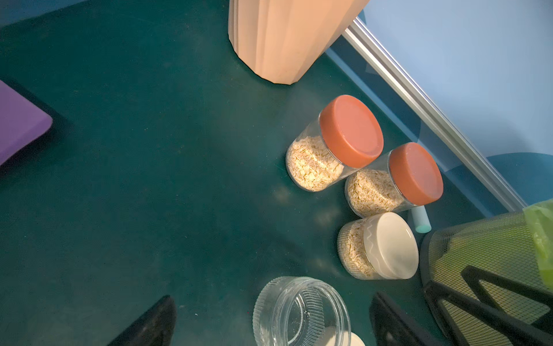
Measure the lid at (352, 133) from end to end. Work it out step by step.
Physical span ≈ 7.5 cm
Edges: (330, 102), (372, 161)
Span in the image = √((372 - 330)² + (161 - 102)²) = 72 px
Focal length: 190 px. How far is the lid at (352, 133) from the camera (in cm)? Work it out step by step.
Distance from the camera = focal length × physical span / span in the image = 190 × 7.5 / 72 = 19.8 cm
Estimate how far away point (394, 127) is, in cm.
48.0
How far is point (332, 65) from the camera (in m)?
0.45
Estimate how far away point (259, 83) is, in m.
0.32
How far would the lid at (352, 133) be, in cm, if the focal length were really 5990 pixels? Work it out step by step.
Distance from the camera = focal length × physical span / span in the image = 5990 × 7.5 / 72 = 624.0 cm
